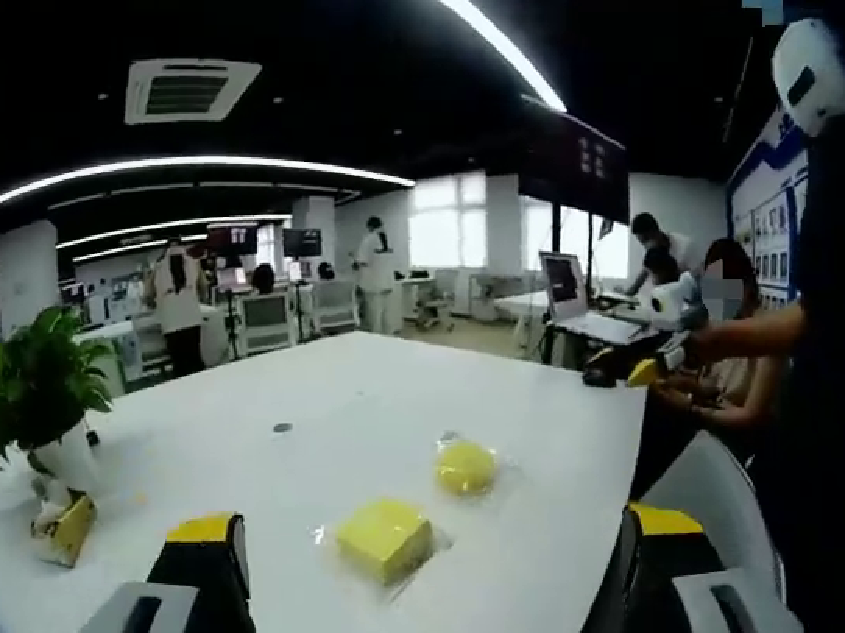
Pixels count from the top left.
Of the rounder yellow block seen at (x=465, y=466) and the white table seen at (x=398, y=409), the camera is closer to the rounder yellow block.
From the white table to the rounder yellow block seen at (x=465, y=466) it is 290 mm.
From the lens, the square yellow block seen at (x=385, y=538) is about 303 mm away.
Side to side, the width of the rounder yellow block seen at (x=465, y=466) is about 88 mm.
